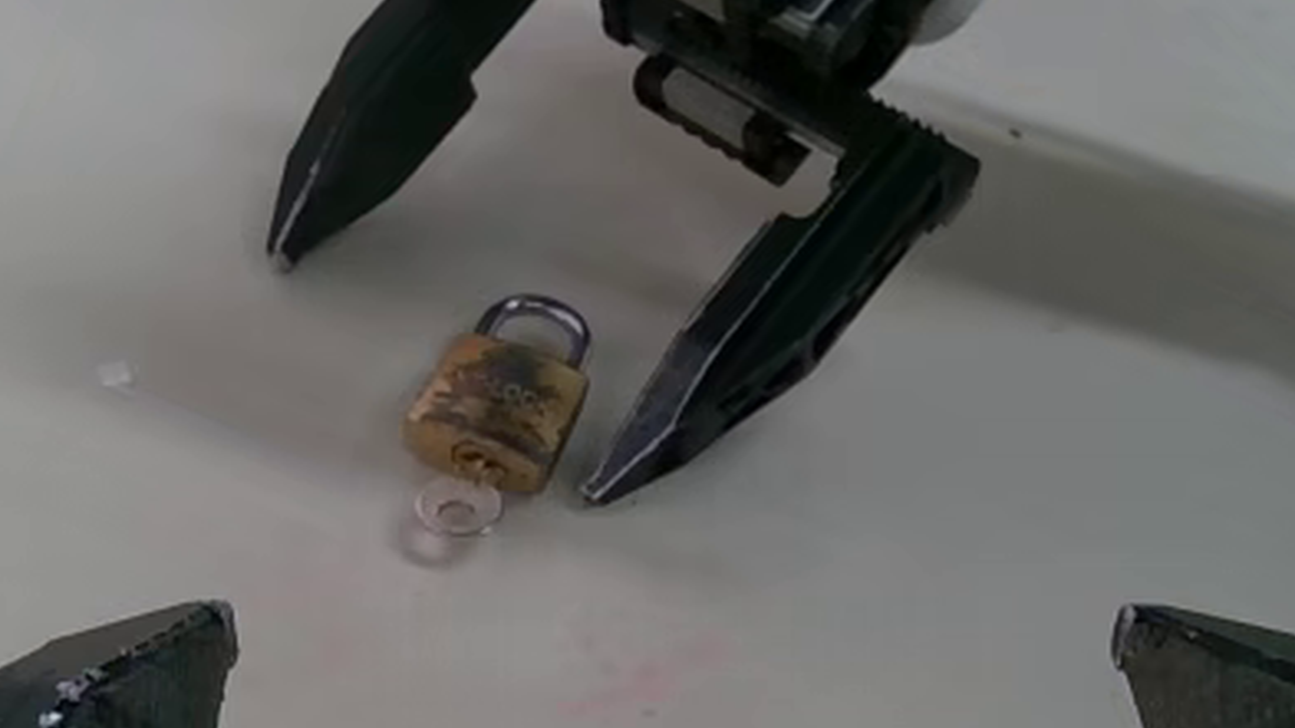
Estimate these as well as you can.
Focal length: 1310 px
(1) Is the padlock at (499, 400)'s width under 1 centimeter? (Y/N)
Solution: N
